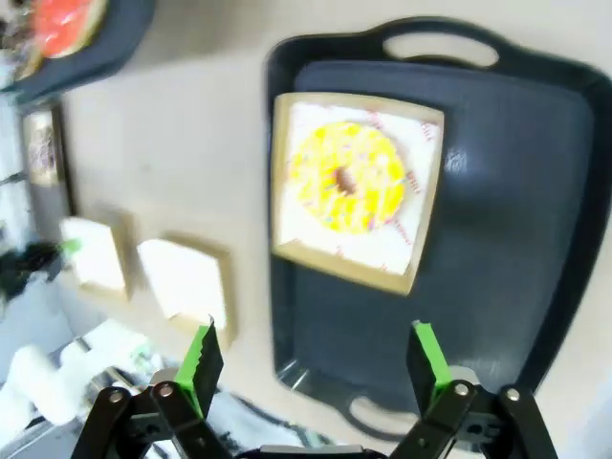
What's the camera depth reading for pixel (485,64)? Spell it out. Twenty-one centimetres
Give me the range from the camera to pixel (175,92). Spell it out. Thirty-five centimetres
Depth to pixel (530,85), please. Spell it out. Twenty centimetres
